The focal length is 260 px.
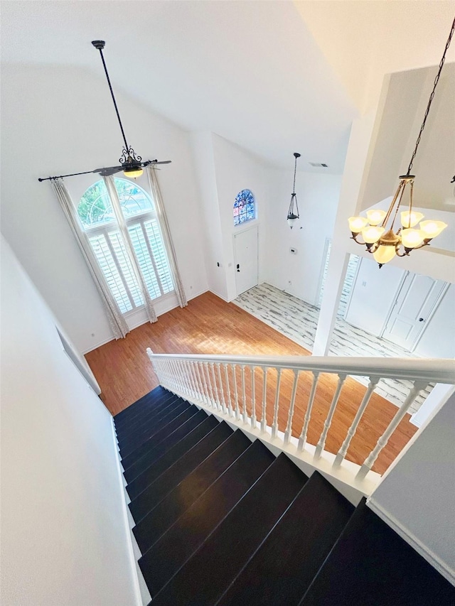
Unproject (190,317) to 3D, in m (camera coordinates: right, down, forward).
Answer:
(-0.94, 0.38, 6.72)

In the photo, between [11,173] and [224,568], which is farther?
[11,173]

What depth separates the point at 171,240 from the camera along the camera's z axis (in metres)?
6.25

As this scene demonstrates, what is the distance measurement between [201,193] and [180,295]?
8.47 feet

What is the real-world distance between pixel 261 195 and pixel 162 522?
662 centimetres

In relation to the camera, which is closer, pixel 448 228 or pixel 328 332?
pixel 448 228

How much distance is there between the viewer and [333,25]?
2.43 meters

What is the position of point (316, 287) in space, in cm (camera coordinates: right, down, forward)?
(225, -40, 662)

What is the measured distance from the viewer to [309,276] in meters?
6.67

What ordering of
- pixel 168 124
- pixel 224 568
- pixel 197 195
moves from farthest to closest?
pixel 197 195 > pixel 168 124 > pixel 224 568

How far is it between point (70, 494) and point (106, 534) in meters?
0.50

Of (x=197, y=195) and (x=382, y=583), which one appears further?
(x=197, y=195)

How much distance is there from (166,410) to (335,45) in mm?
4747

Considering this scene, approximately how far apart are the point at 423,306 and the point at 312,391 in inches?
188

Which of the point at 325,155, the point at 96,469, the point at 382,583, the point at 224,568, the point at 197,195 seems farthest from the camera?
the point at 197,195

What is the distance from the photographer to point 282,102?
328 cm

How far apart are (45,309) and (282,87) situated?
4.27 metres

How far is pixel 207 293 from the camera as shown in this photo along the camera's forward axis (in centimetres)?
756

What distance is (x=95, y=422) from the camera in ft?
8.86

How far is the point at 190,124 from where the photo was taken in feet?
16.5

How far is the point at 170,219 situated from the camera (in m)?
6.14

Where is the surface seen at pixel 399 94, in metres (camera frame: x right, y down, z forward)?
(1.95, -2.38, 2.96)

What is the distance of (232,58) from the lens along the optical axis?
9.46 feet
